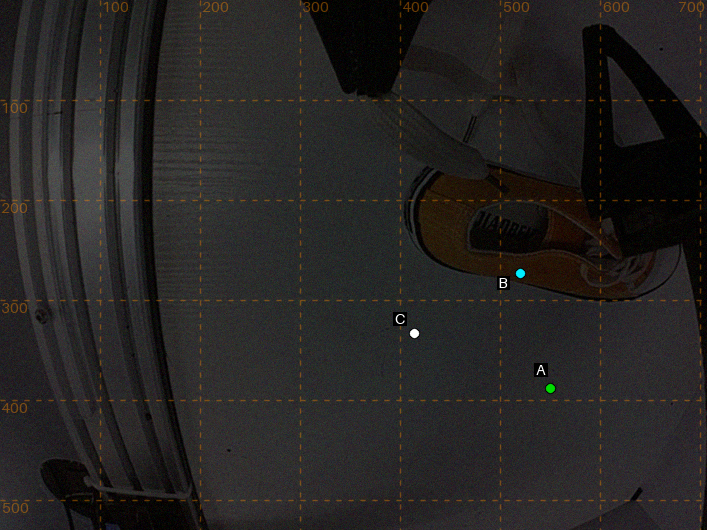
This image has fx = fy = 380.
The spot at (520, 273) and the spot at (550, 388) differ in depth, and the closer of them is the spot at (520, 273).
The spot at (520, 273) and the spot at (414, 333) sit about 8.7 centimetres from each other.
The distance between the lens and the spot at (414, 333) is 25.2 centimetres.
